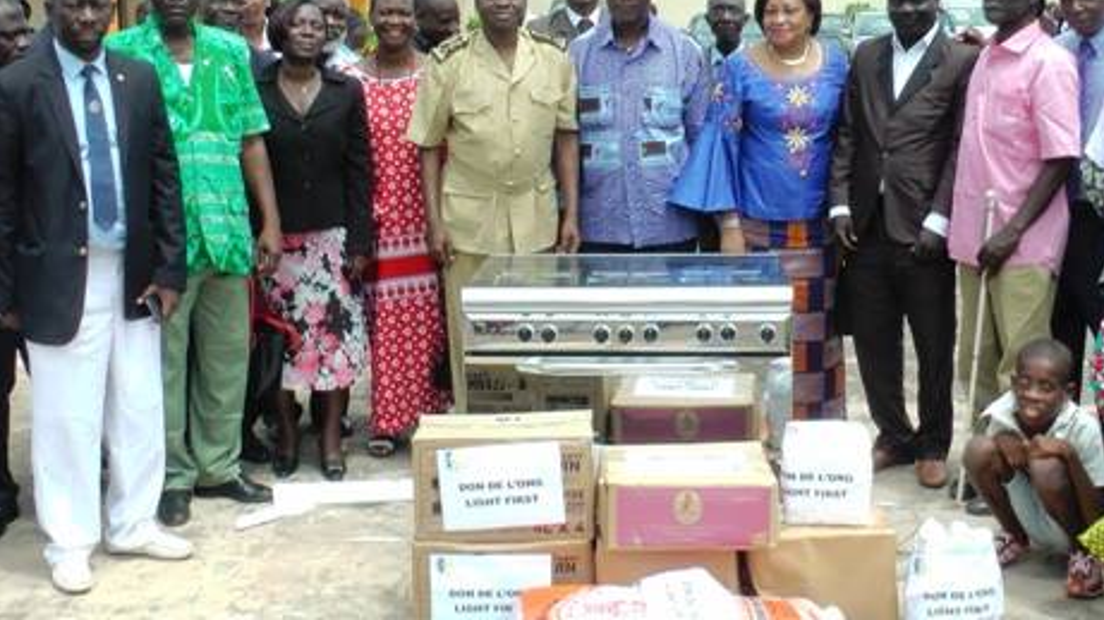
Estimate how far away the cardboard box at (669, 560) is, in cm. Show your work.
Endpoints: (594, 567), (739, 571)
Actual span ≈ 36.9 cm
Span in the image = √((739 − 594)² + (571 − 567)²) = 145 px
Focal length ≈ 1480 px
Distance = focal length × actual span ÷ span in the image = 1480 × 36.9 ÷ 145 = 376.6 cm
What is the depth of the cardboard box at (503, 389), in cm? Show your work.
Endpoints: (465, 405), (534, 406)
Actual span ≈ 19.9 cm
Span in the image = √((534 − 465)² + (406 − 405)²) = 69 px
Distance = focal length × actual span ÷ span in the image = 1480 × 19.9 ÷ 69 = 426.8 cm
